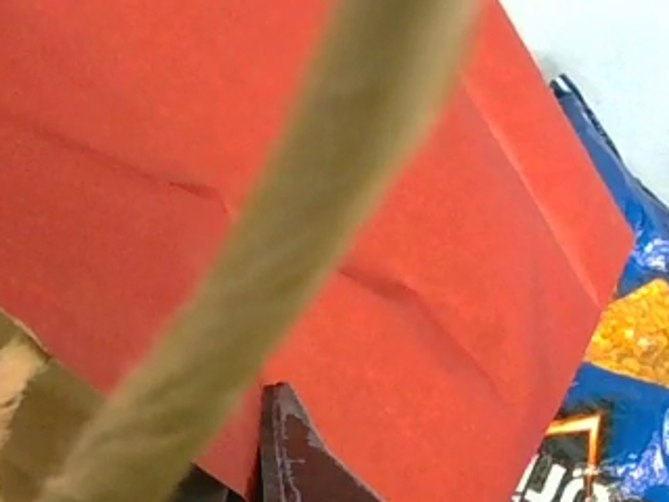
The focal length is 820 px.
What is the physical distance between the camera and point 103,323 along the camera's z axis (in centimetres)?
12.9

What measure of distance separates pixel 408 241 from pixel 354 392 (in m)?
0.04

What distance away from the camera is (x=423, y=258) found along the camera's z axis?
196 millimetres

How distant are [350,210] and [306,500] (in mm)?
90

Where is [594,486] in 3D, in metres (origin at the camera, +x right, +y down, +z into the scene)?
(0.125, 0.114, 0.399)

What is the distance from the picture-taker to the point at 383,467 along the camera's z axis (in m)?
0.17

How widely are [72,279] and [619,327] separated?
36.1 centimetres

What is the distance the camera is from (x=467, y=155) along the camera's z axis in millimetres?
220

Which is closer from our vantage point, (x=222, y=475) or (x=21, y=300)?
(x=222, y=475)

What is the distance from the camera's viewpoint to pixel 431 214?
0.20 meters

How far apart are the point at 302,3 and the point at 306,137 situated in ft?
0.12

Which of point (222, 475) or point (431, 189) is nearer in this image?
point (222, 475)

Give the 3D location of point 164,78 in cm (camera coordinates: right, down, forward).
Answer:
(-3.3, -3.3, 15.7)

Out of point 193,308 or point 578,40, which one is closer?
point 193,308

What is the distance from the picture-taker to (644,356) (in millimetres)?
430

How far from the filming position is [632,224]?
17.80 inches

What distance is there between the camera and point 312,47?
186mm

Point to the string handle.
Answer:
(300, 206)
